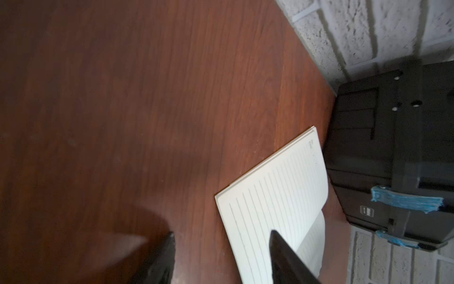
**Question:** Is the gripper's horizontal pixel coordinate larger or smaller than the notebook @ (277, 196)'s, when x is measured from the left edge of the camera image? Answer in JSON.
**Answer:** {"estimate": "smaller"}

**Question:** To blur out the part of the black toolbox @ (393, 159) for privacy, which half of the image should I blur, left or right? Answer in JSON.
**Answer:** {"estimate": "right"}

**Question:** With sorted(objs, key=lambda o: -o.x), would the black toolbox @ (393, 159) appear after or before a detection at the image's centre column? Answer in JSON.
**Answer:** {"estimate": "before"}

